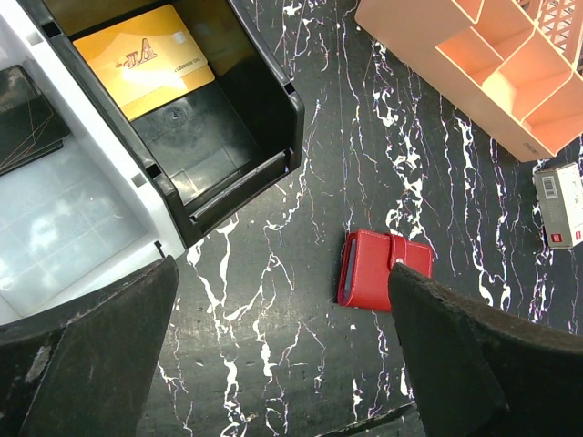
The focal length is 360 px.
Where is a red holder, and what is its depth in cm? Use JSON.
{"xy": [375, 250], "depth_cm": 35.2}
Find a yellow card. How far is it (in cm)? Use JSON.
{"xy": [147, 58], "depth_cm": 27.4}
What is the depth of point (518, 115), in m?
0.46
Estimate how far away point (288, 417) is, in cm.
32.4
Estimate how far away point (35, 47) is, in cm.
18.4
